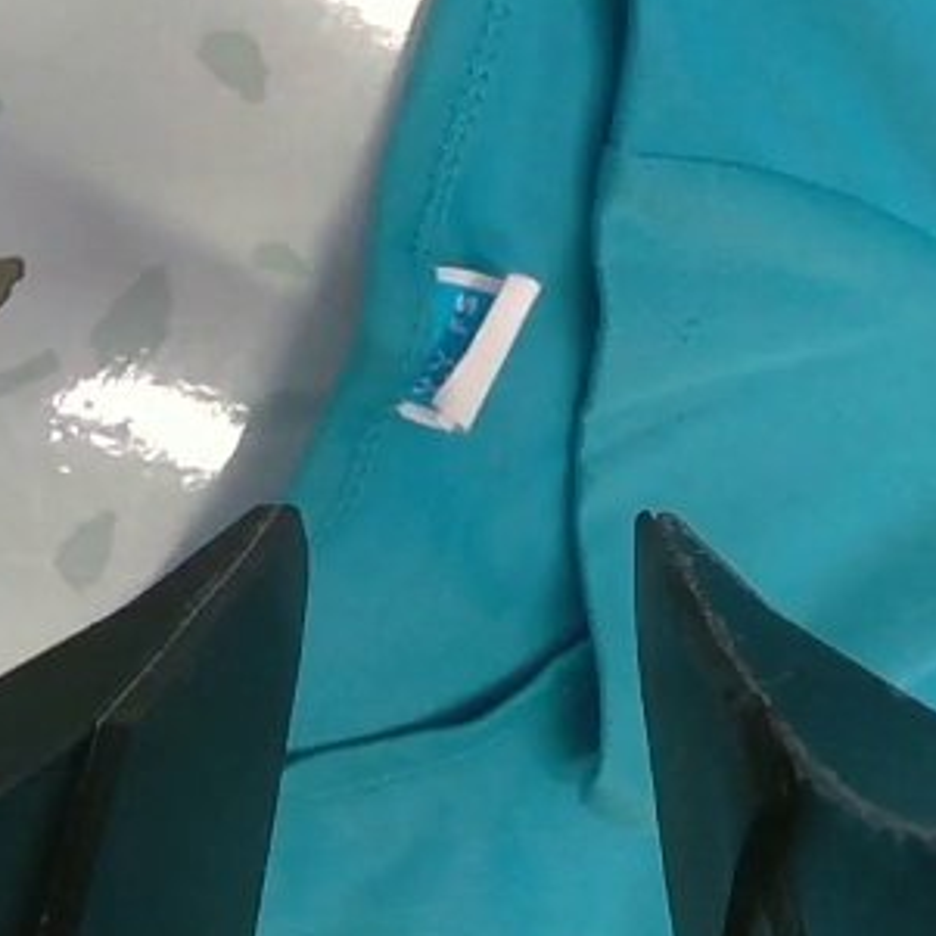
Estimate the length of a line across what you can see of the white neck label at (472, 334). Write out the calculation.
Physical size ~ 2.6 cm
Edge pixels: (445, 430), (490, 274)
Size in pixels = sqrt((490 - 445)**2 + (430 - 274)**2) = 162 px
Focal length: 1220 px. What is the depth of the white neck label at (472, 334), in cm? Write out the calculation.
Distance = focal length * physical size / size in pixels = 1220 * 2.6 / 162 = 19.6 cm
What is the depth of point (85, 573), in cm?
18.8
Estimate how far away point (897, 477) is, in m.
0.24
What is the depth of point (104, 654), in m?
0.10
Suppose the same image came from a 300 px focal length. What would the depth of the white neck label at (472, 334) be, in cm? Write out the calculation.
Distance = focal length * physical size / size in pixels = 300 * 2.6 / 162 = 4.8 cm
